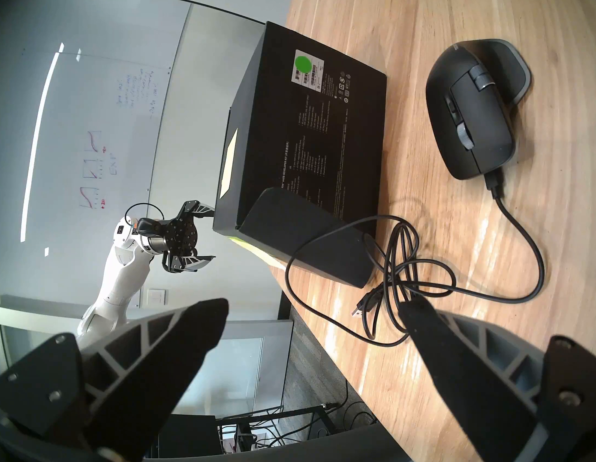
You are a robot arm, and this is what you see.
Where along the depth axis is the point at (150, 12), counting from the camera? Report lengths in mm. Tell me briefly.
1668 millimetres, roughly.
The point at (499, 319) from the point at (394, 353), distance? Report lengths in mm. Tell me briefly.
113 millimetres
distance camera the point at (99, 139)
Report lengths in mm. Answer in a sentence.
The point at (99, 139) sits about 1691 millimetres away.
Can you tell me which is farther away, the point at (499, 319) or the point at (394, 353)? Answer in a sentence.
The point at (394, 353) is the farther one.
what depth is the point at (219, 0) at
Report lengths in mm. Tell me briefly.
Close to 1614 millimetres.
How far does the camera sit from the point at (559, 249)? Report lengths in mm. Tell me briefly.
Roughly 130 millimetres from the viewpoint.
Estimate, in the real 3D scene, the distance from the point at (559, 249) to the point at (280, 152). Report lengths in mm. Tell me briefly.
Just about 228 millimetres.
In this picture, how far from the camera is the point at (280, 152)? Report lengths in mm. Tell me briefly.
Maybe 250 millimetres.
